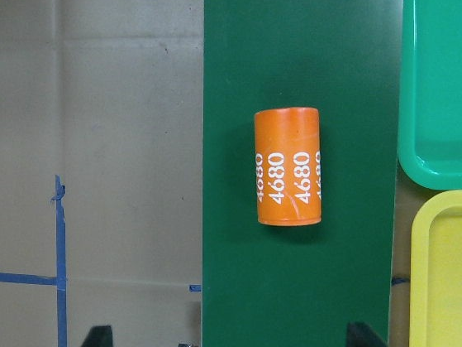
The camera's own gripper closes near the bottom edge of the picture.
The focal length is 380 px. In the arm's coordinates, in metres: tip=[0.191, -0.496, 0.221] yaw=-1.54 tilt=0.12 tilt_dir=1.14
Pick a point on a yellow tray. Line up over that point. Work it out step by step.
Yellow tray: pixel (435, 339)
Going straight down, the gripper lands at: (235, 260)
Gap right in the picture: about 0.186 m
Gap up in the picture: about -0.091 m
Picture right, in the arm's axes = (cos(yaw), sin(yaw)) = (cos(-1.54), sin(-1.54)) = (0.031, -1.000)
Picture up, in the arm's axes = (-sin(yaw), cos(yaw)) = (1.000, 0.031)
Move = gap right * picture right + gap up * picture up = 0.186 * (0.031, -1.000) + (-0.091) * (1.000, 0.031) = (-0.085, -0.189) m
Target = tip + move = (0.191, -0.496) + (-0.085, -0.189) = (0.106, -0.685) m
Distance to move = sqrt((-0.085)^2 + (-0.189)^2) = 0.207 m
Lined up already (within 0.02 m)? 0.207 >= 0.02, so no
